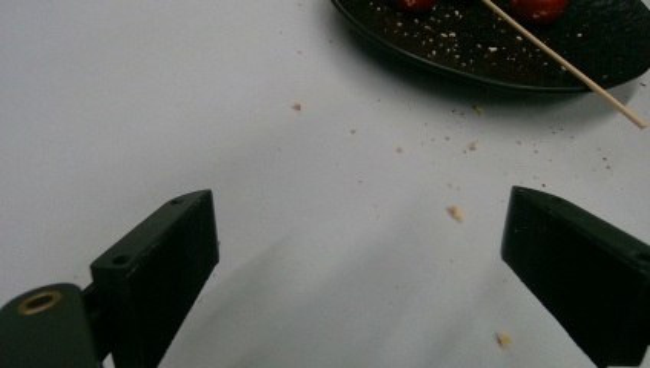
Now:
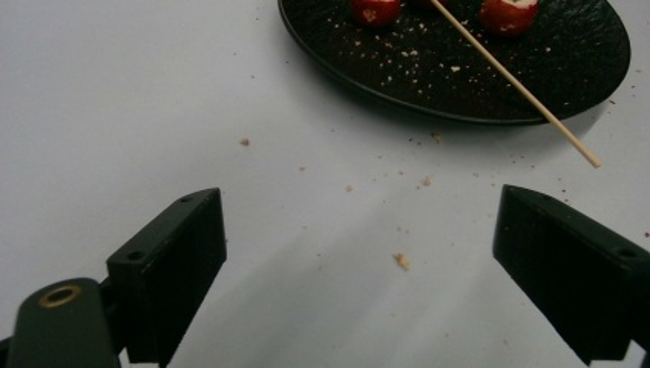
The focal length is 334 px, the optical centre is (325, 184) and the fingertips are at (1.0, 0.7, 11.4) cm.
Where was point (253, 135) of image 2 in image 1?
[304, 101]
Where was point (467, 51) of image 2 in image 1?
[501, 35]
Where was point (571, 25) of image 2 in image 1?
[599, 14]
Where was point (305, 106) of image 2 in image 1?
[351, 79]
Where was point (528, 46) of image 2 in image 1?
[559, 33]
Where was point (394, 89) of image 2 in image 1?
[438, 60]
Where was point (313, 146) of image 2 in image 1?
[362, 113]
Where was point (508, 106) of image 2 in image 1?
[549, 78]
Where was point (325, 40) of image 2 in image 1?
[369, 19]
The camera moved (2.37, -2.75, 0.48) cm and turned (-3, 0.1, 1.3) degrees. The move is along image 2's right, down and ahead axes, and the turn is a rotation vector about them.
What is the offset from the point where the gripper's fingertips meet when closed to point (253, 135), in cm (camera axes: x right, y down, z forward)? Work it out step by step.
Match in image 1: (304, 101)
Lens distortion: small
With the camera's turn undone = (304, 101) rotated by (3, -0.1, -1.3) degrees = (301, 83)
Disparity in y = 83 - 135 = -52 px
Pixels from centre = 83 - 184 = -101 px
Depth = (focal length * move down - pixels from centre * move ahead) / disparity = (334 * (-2.75) - (-101) * 0.48) / (-52) = (-918.5 - (-48.48)) / (-52) = -870.02 / (-52) = 16.7 cm
Right of the camera = (x - centre x) * depth / focal length = (253 - 325) * 16.7 / 334 = -3.6 cm
Down from the camera = (y - centre y) * depth / focal length = (135 - 184) * 16.7 / 334 = -2.4 cm
From the fingertips = (right, down, depth) - fingertips = (-3.6, -2.4, 16.7) - (1.0, 0.7, 11.4) = (-4.6, -3.1, 5.3) cm
If I closed now, would that point be between the fingertips? no
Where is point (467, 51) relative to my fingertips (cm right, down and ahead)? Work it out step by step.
Match in image 1: (501, 35)
Lens distortion: small
With the camera's turn undone = (501, 35) rotated by (3, -0.1, -1.3) degrees = (501, 10)
Disparity in y = 10 - 51 = -41 px
Pixels from centre = 10 - 184 = -174 px
Depth = (focal length * move down - pixels from centre * move ahead) / disparity = (334 * (-2.75) - (-174) * 0.48) / (-41) = (-918.5 - (-83.52)) / (-41) = -834.98 / (-41) = 20.4 cm
Right of the camera = (x - centre x) * depth / focal length = (467 - 325) * 20.4 / 334 = 8.7 cm
Down from the camera = (y - centre y) * depth / focal length = (51 - 184) * 20.4 / 334 = -8.1 cm
From the fingertips = (right, down, depth) - fingertips = (8.7, -8.1, 20.4) - (1.0, 0.7, 11.4) = (7.7, -8.8, 9.0) cm
If I closed now, would that point be between the fingertips? no
